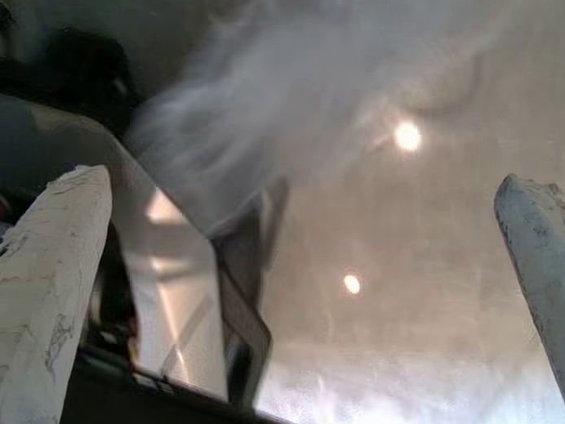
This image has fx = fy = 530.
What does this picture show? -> Two worn, pale gripper fingers frame a shiny surface with bright reflections, with a blurred grey mass at the top and a grey angular object on the left.
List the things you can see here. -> two pale gripper fingers, a blurred grey mass, a grey angular object, a shiny surface, bright light spots
Estimate, in the real 3D scene, the distance from the spot at pixel column 313, row 50 to the blurred pale mass located at column 292, row 96. (Unit: millimeters) A rough figure will do. -> 61 millimeters
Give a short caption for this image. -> Blurred grey shape above a shiny surface
